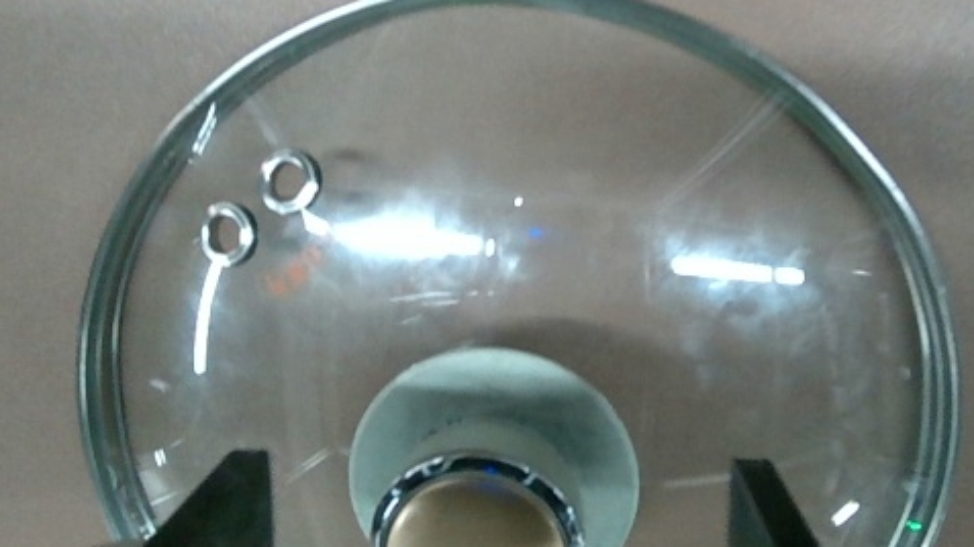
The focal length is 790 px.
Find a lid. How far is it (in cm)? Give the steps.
Pixel: (484, 188)
Opposite edges: (82, 332), (950, 332)
Apparent size = 950 - 82 = 868 px
Real size ≈ 24.0 cm
Distance = focal length * real size / apparent size = 790 * 24.0 / 868 = 21.8 cm
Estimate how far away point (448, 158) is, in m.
0.209
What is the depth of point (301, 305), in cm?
21.8
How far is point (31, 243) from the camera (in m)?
0.218
